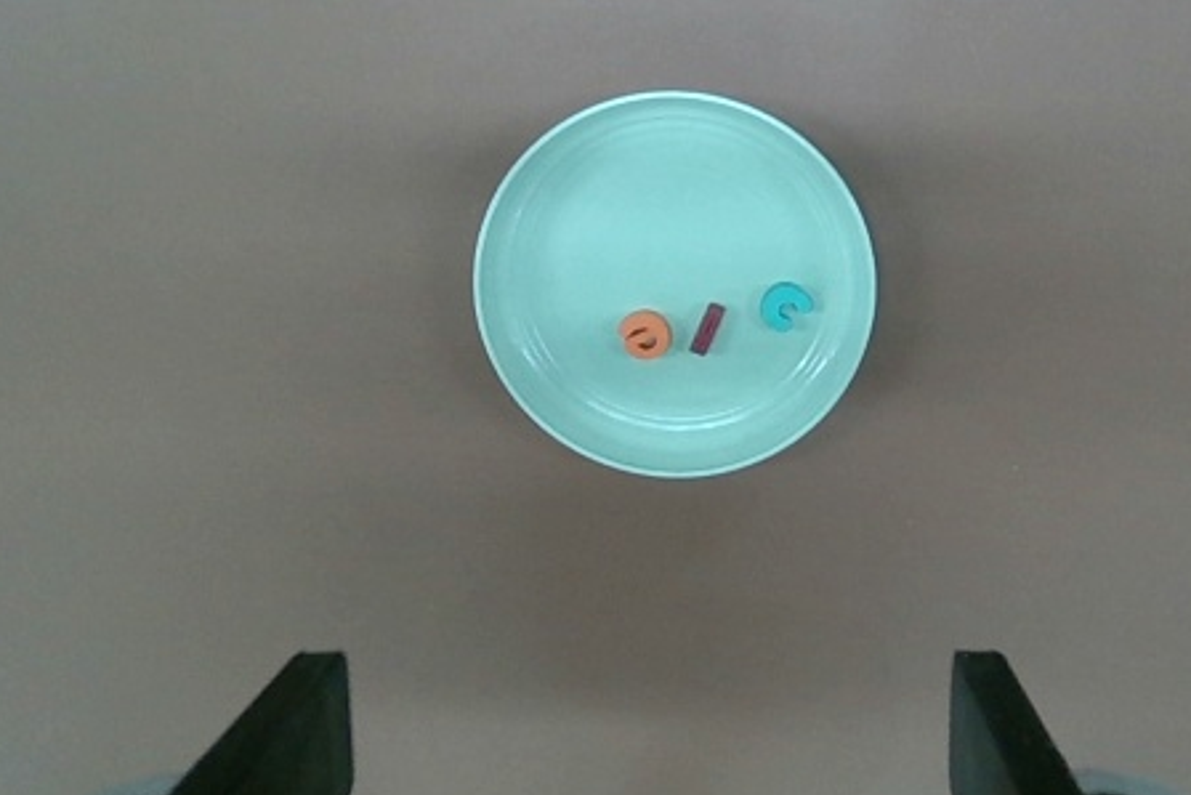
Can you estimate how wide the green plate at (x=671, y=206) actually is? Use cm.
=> Around 19.7 centimetres across.
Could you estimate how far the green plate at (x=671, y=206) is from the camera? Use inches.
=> Roughly 20.5 inches.
